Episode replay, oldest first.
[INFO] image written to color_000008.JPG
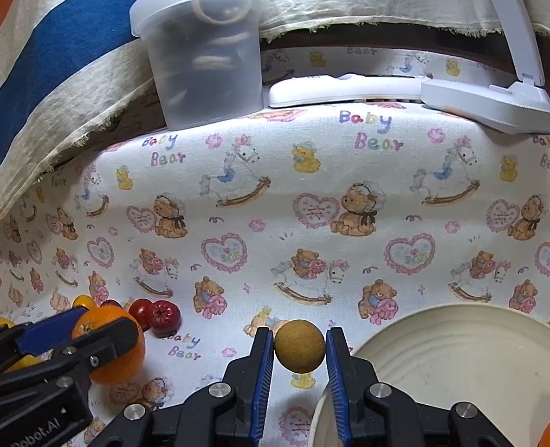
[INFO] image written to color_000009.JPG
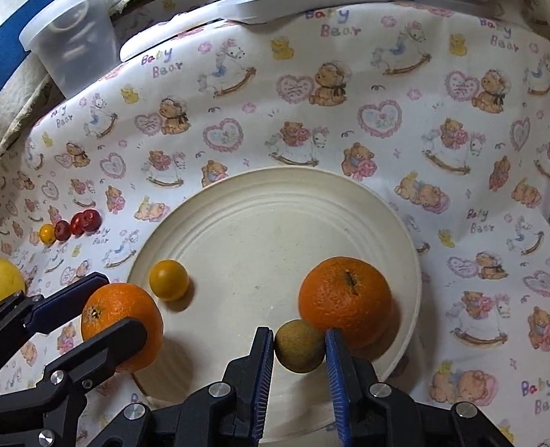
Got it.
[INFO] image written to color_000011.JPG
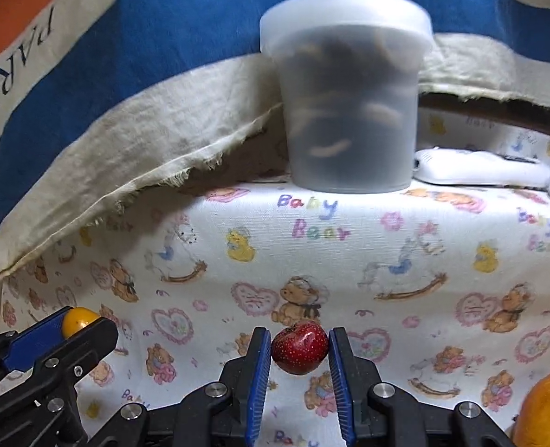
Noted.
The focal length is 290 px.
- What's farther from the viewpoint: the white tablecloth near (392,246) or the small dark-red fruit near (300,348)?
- The white tablecloth.
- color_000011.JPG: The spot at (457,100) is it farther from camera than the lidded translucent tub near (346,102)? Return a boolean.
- True
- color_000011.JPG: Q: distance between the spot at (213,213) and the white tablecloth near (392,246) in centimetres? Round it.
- 9 centimeters.
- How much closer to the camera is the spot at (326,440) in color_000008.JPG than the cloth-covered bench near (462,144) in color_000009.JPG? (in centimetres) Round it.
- 8 centimeters.
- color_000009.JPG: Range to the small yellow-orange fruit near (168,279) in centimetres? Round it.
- 18 centimeters.
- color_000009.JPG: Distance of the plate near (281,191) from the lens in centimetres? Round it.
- 23 centimeters.
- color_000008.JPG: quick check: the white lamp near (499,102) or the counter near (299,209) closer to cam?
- The white lamp.
